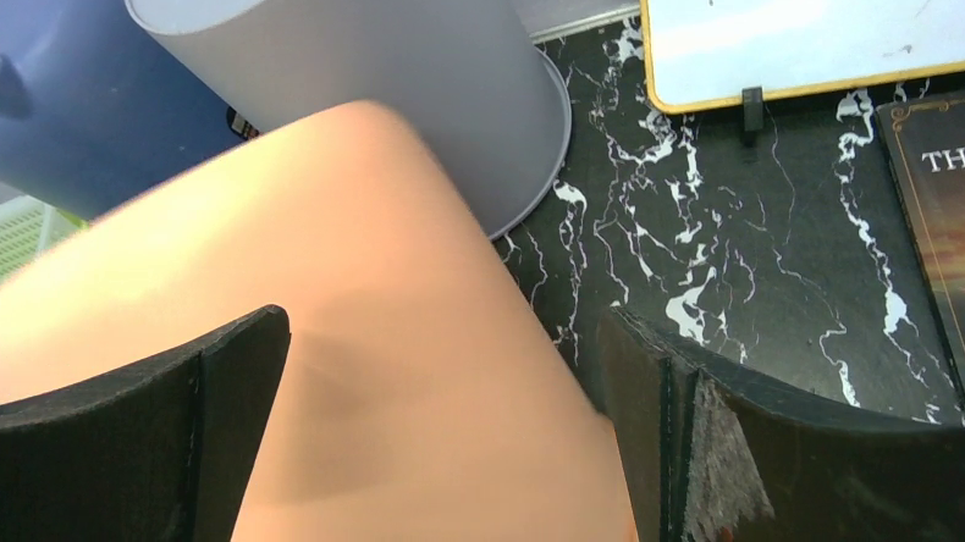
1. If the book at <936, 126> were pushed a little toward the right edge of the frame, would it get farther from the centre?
yes
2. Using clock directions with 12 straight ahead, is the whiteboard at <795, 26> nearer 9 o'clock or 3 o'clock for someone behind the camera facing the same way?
3 o'clock
